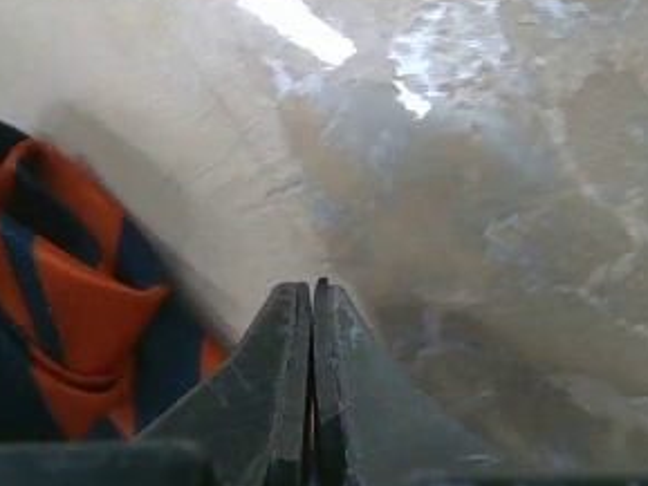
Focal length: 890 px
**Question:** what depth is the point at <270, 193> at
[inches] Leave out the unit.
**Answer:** 6.7

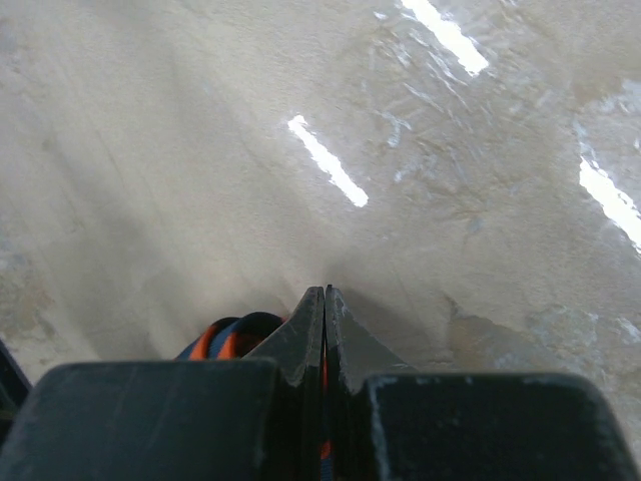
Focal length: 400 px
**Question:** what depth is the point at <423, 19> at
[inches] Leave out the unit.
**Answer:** 4.9

